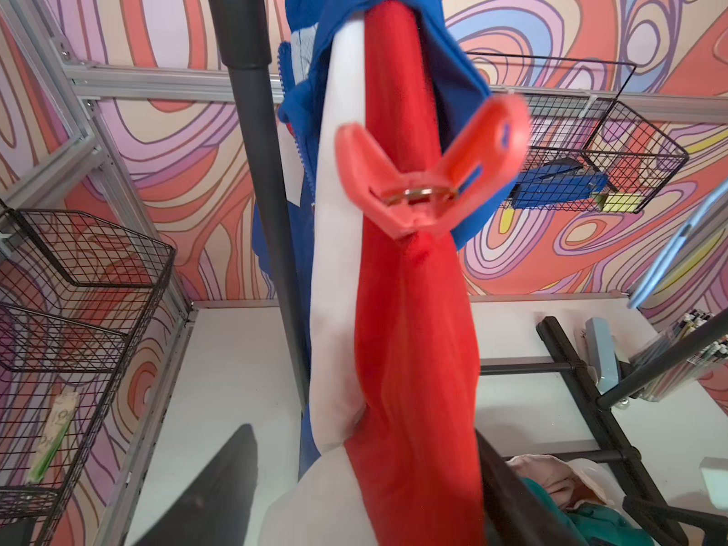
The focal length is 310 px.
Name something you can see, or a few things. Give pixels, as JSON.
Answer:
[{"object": "red-orange clothespin", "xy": [429, 175]}]

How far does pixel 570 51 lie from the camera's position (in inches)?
18.71

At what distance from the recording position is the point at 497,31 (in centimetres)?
44.4

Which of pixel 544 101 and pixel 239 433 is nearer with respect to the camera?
pixel 239 433

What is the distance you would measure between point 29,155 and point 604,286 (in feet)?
3.922

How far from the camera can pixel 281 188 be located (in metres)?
0.186

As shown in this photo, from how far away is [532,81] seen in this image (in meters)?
0.497

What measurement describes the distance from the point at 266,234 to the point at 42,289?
1.201 ft

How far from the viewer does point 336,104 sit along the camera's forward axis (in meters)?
0.101

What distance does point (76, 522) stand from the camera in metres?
0.421

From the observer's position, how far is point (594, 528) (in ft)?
1.364

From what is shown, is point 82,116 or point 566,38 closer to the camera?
point 82,116

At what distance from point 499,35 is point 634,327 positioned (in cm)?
73.8

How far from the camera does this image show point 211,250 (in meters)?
0.635

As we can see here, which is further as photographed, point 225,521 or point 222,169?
point 222,169

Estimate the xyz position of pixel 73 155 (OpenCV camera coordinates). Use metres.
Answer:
(-0.397, -0.151, 0.399)

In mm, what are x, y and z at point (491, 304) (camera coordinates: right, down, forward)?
(324, 74, 797)

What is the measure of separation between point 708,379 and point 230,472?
42.69 inches
